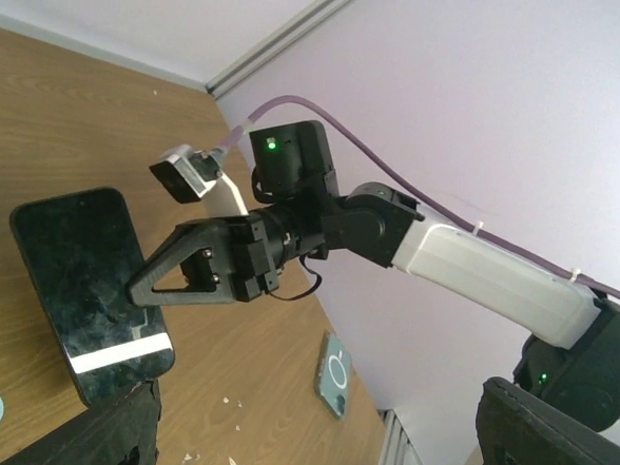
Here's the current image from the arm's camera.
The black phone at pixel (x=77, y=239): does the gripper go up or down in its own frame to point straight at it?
down
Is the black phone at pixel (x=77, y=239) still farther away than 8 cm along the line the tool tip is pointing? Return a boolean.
true
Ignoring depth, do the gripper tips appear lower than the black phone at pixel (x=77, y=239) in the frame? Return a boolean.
true
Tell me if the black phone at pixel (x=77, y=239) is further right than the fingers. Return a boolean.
false
